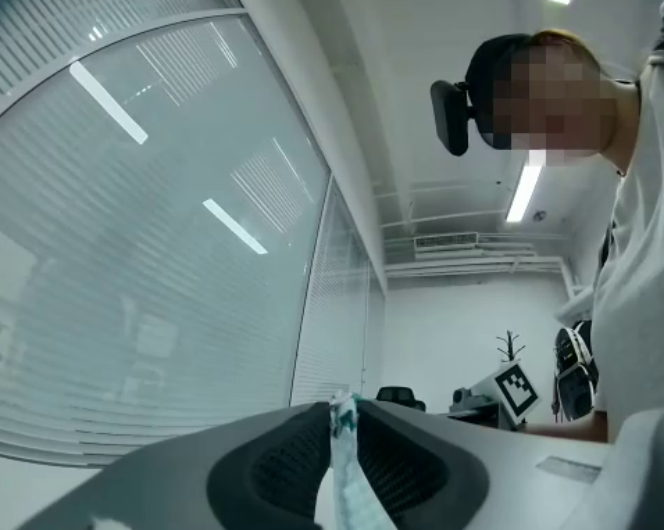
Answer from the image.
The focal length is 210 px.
Question: The surface at (460,262) vs the surface at (510,358), which is nearer the lens?
[a] the surface at (460,262)
[b] the surface at (510,358)
Answer: [b]

Question: Is it more than 1 m from the camera to the surface at (495,236)?
[a] No
[b] Yes
Answer: [b]

Question: What's the z-distance of the surface at (191,175) from the camera?
[a] 0.49 m
[b] 0.25 m
[c] 0.97 m
[d] 0.12 m
Answer: [a]

Question: How far is the surface at (254,393) from me, looking through this camera?
[a] 0.36 m
[b] 0.94 m
[c] 0.58 m
[d] 0.23 m
Answer: [c]

Question: Which would the camera see as farther away: the surface at (410,139) or the surface at (279,110)?
[a] the surface at (279,110)
[b] the surface at (410,139)
Answer: [b]

Question: What distance is there between the surface at (191,175) and the surface at (410,139)?
[a] 0.36 m
[b] 0.66 m
[c] 1.20 m
[d] 2.19 m
Answer: [d]

